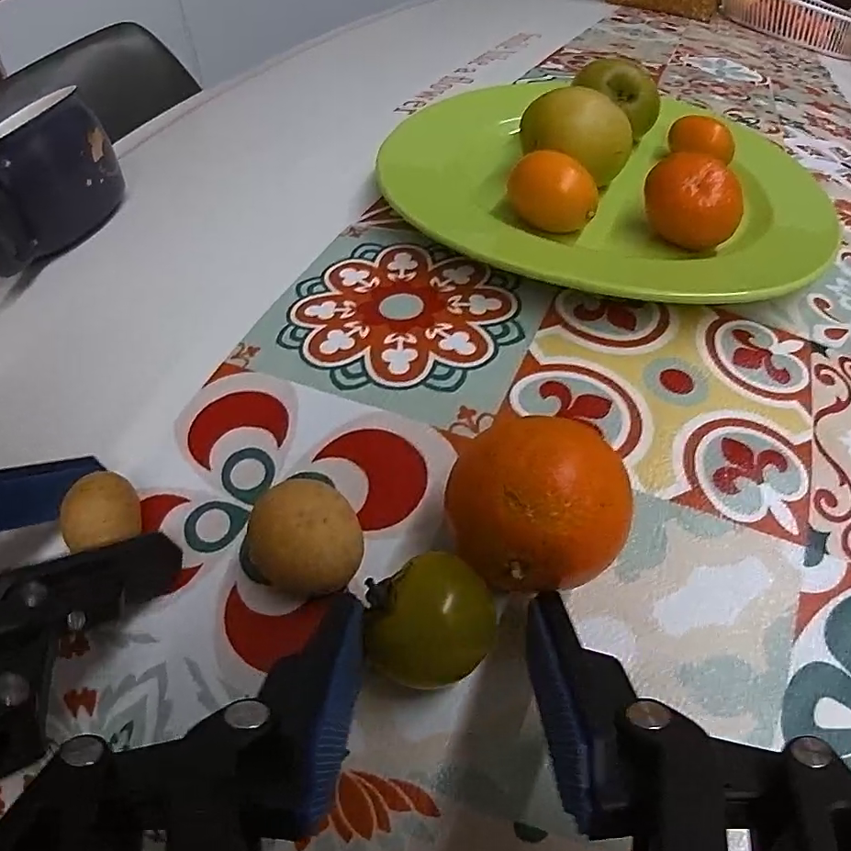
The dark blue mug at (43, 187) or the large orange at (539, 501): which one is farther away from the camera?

The dark blue mug

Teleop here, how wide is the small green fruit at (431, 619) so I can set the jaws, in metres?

Roughly 0.027 metres

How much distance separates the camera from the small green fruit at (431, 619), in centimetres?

Roughly 10.9 centimetres

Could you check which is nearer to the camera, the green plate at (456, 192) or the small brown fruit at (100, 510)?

The small brown fruit

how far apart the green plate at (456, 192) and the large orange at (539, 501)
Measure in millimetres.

Roughly 172 millimetres

